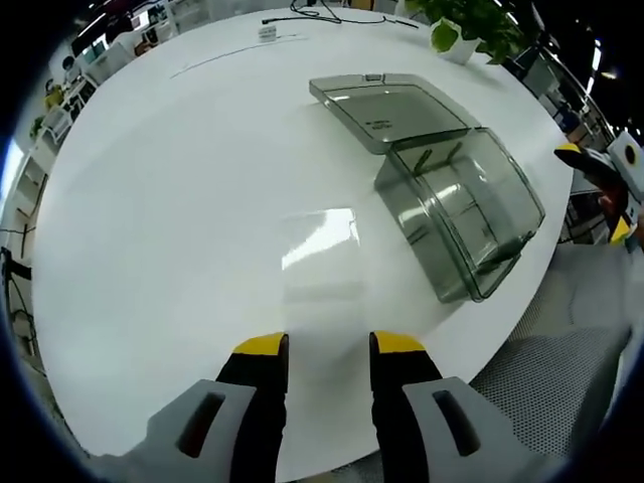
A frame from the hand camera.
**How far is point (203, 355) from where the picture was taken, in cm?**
11.3cm

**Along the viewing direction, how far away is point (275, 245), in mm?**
144mm

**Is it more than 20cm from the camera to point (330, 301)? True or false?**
False

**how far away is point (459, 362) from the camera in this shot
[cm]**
12.7cm

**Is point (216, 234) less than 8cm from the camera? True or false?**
False

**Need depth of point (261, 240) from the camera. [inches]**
5.7in

